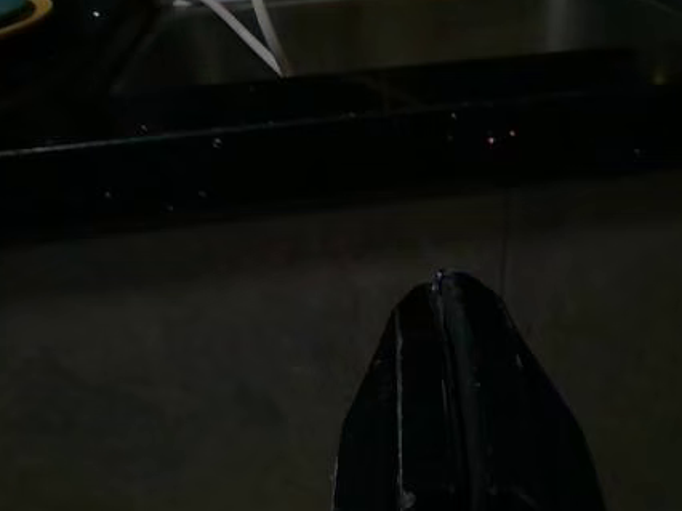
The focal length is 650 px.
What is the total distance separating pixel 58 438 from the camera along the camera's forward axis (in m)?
0.46

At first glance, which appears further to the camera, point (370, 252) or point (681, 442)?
point (681, 442)

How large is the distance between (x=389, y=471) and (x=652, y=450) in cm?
56.2

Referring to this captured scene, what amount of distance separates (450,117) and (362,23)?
0.44 m

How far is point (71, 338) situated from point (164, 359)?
2.21 inches

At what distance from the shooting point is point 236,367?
439 mm

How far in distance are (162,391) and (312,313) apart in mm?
115

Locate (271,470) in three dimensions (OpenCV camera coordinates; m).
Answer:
(-0.051, 0.158, 0.502)

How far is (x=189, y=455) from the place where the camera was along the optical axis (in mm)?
483

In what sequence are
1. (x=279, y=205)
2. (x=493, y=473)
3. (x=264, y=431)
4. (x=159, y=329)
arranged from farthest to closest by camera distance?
(x=264, y=431), (x=159, y=329), (x=279, y=205), (x=493, y=473)

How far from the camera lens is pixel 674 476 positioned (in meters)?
0.57

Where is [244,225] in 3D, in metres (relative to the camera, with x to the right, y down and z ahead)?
(-0.055, -0.018, 0.376)

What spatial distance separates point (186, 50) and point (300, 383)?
38.6 cm

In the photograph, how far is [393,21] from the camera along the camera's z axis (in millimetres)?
732

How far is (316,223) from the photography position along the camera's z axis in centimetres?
38.1

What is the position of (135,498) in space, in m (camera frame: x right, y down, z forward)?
(-0.149, 0.177, 0.502)

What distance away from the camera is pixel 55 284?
0.39m

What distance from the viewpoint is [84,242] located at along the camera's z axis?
37.1 centimetres

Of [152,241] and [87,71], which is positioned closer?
[152,241]

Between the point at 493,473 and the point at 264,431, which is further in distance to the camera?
the point at 264,431

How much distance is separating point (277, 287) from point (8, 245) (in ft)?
0.49

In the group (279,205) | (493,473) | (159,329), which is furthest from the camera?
(159,329)

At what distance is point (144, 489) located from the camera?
49.7 cm
